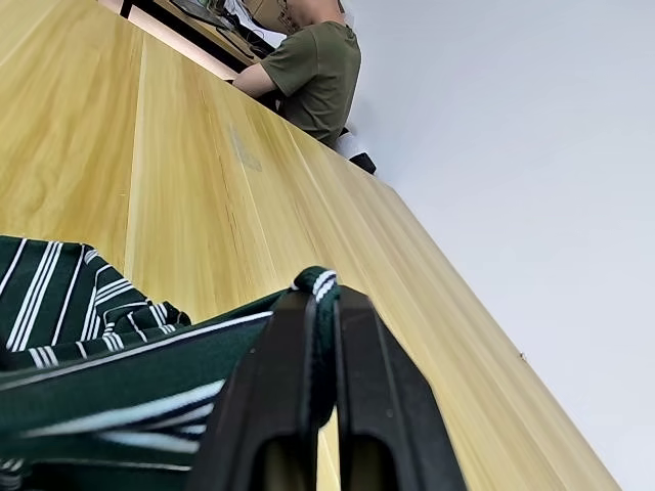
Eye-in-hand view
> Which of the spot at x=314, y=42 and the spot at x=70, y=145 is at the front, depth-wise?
The spot at x=314, y=42 and the spot at x=70, y=145 differ in depth, and the closer of them is the spot at x=70, y=145.
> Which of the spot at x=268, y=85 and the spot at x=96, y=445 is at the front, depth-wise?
The spot at x=268, y=85 and the spot at x=96, y=445 differ in depth, and the closer of them is the spot at x=96, y=445.
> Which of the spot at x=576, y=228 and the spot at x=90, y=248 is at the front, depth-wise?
The spot at x=576, y=228 and the spot at x=90, y=248 differ in depth, and the closer of them is the spot at x=90, y=248.
